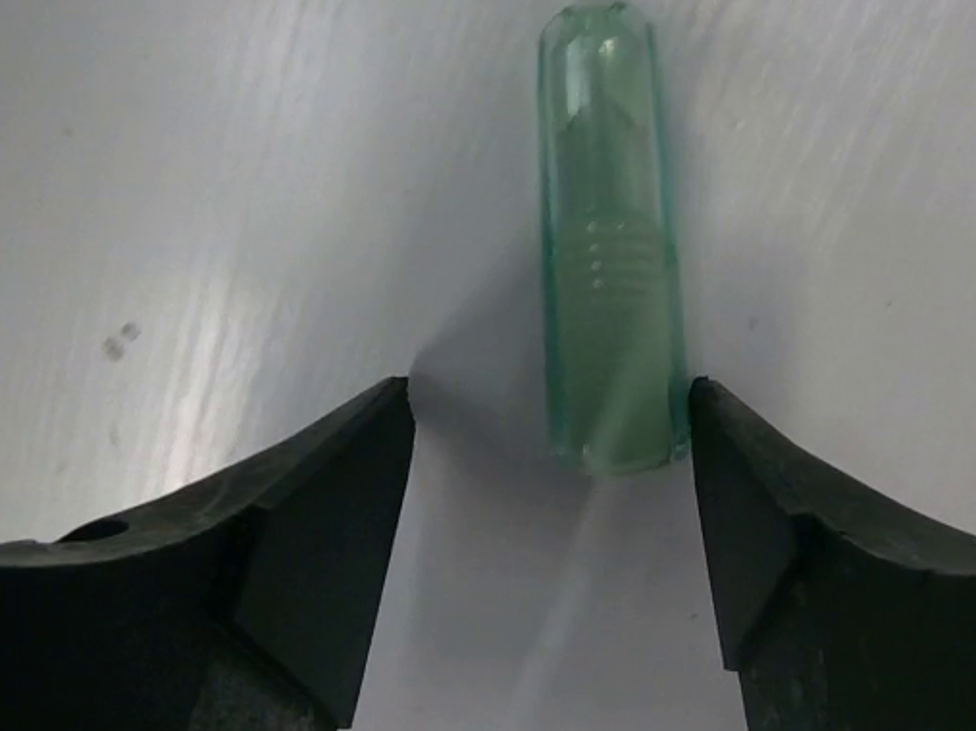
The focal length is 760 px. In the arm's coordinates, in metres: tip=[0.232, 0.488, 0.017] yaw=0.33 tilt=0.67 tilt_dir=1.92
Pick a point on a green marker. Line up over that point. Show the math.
Green marker: pixel (618, 383)
Going straight down, the gripper lands at: (547, 397)
Error right in the image: about 0.014 m
Error up in the image: about 0.007 m
Image right, in the arm's axes = (cos(yaw), sin(yaw)) = (cos(0.33), sin(0.33)) = (0.946, 0.324)
Image up, in the arm's axes = (-sin(yaw), cos(yaw)) = (-0.324, 0.946)
Move = error right * image right + error up * image up = 0.014 * (0.946, 0.324) + 0.007 * (-0.324, 0.946) = (0.011, 0.011) m
Goal = tip + move = (0.232, 0.488) + (0.011, 0.011) = (0.243, 0.499) m
Length of the move = sqrt(0.011^2 + 0.011^2) = 0.016 m
Lined up already (within 0.02 m)? 0.016 < 0.02, so yes
